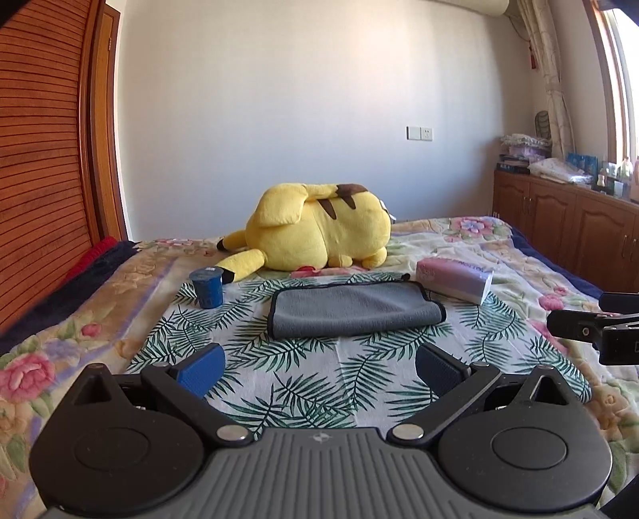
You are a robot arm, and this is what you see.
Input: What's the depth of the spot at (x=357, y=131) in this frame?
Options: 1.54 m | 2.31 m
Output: 1.54 m
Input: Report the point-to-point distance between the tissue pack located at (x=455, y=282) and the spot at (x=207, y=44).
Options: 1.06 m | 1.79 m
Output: 1.79 m
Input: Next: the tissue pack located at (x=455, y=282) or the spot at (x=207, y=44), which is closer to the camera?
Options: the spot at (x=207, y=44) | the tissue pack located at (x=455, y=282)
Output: the tissue pack located at (x=455, y=282)
